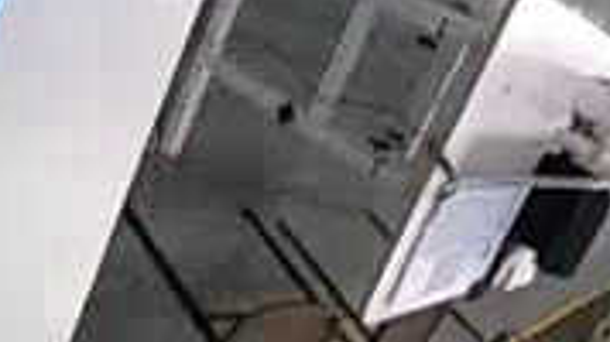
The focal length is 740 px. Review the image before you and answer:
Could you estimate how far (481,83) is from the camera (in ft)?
3.542

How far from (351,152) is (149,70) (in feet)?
2.626

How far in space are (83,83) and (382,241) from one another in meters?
2.299

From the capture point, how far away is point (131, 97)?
550mm

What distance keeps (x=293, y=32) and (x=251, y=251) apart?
693 millimetres

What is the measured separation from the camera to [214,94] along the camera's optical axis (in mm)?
1770

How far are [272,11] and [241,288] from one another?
0.895 meters

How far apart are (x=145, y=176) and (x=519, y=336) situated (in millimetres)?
3973

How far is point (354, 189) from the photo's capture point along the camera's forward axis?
7.962 ft

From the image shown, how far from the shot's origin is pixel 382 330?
6.616ft

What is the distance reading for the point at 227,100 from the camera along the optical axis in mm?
1808

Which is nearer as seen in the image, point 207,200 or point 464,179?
point 464,179

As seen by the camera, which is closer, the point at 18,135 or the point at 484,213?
the point at 18,135

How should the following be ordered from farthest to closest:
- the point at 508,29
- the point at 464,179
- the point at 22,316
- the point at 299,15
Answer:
1. the point at 299,15
2. the point at 464,179
3. the point at 508,29
4. the point at 22,316

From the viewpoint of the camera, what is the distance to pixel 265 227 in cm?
218.4

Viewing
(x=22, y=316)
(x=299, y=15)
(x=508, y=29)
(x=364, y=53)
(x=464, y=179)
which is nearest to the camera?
(x=22, y=316)

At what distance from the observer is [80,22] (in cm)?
48.9

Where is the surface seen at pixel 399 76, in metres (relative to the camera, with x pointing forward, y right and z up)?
(2.251, 0.291, 0.289)

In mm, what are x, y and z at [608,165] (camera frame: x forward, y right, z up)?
(1392, 598, 9)

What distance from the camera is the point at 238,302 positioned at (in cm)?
228.0

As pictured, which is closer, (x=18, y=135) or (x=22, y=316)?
(x=18, y=135)

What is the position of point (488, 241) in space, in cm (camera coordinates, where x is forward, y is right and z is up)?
(140.9, 35.6, -13.7)

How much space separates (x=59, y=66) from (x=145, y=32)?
0.199ft
